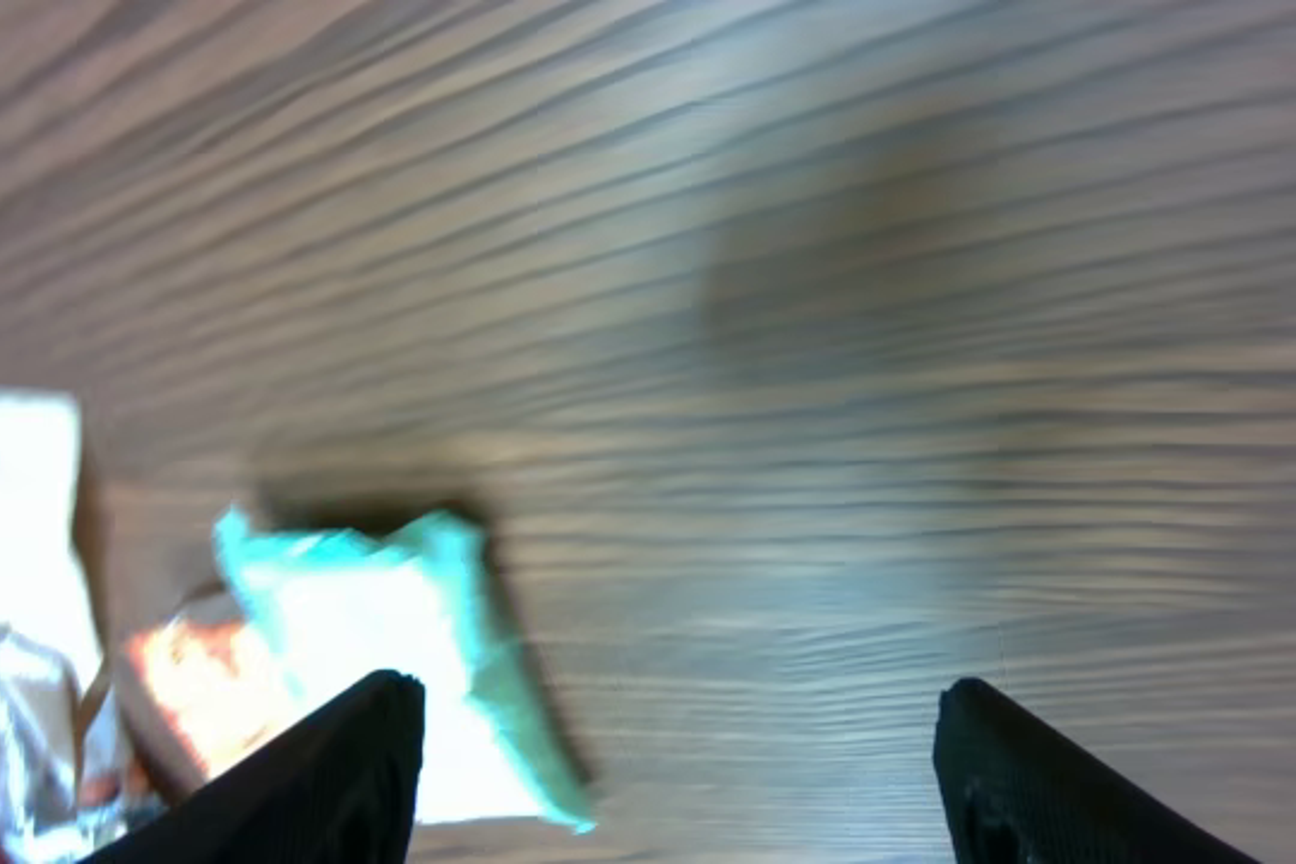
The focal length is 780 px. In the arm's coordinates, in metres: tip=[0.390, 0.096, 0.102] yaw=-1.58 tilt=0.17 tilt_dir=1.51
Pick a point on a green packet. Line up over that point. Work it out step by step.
Green packet: at (363, 603)
Where the gripper would land: (762, 396)
Error right in the picture ≈ -0.099 m
Error up in the picture ≈ -0.055 m
Picture right, in the arm's axes = (cos(yaw), sin(yaw)) = (cos(-1.58), sin(-1.58)) = (-0.009, -1.000)
Picture up, in the arm's axes = (-sin(yaw), cos(yaw)) = (1.000, -0.009)
Move = error right · picture right + error up · picture up = -0.099 · (-0.009, -1.000) + (-0.055) · (1.000, -0.009) = (-0.054, 0.099) m
Target = tip + move = (0.390, 0.096) + (-0.054, 0.099) = (0.336, 0.195) m
Length of the move = √((-0.054)² + 0.099²) = 0.113 m
Lined up before the move (within 0.02 m)? 0.113 ≥ 0.02, so no
